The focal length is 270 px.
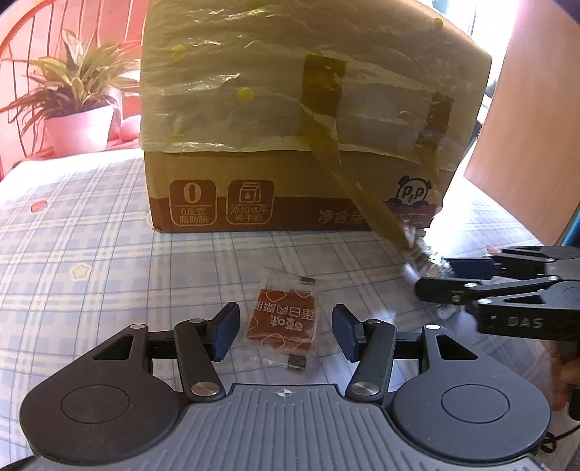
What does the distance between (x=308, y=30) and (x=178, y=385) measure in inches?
8.62

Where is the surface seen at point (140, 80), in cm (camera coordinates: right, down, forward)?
(-9.0, -10.4, 13.0)

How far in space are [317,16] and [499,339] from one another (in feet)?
0.938

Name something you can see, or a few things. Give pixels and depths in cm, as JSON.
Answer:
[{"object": "red packet", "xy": [282, 324], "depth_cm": 16.9}]

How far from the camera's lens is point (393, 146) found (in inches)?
7.78

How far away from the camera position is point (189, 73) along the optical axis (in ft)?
0.437

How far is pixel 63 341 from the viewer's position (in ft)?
0.399

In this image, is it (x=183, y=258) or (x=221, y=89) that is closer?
(x=221, y=89)

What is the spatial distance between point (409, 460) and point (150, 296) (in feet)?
0.572

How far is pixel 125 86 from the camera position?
0.359m

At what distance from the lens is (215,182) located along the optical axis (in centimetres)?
19.1

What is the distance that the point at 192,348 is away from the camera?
3.08 inches

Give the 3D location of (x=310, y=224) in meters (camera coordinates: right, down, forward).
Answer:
(0.024, -0.018, 0.240)

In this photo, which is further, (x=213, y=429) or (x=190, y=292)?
(x=190, y=292)

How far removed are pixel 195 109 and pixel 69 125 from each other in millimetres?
391

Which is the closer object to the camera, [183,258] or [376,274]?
[183,258]

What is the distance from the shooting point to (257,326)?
0.540 feet

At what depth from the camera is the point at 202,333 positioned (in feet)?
0.311
